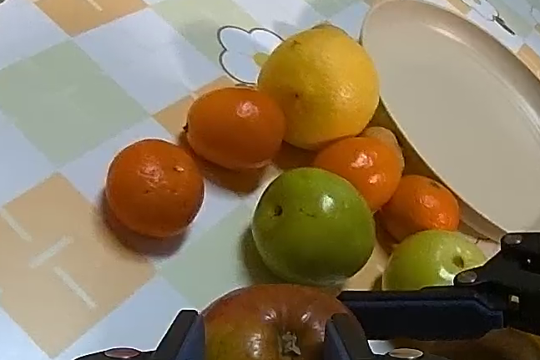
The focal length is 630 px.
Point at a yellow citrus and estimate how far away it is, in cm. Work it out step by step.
Location: (320, 88)
Opposite edges: (294, 35), (347, 137)
Apparent size = √((347 - 294)² + (137 - 35)²) = 115 px
Actual size ≈ 5.1 cm
Distance from the camera = focal length × actual size / apparent size = 630 × 5.1 / 115 = 27.9 cm
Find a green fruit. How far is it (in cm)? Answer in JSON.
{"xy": [314, 230], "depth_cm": 22.5}
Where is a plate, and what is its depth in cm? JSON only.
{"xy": [483, 117], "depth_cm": 39.6}
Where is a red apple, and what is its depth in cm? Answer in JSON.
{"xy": [266, 351], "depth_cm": 15.6}
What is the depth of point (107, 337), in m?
0.203
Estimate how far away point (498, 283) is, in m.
0.192
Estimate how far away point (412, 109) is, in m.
0.359
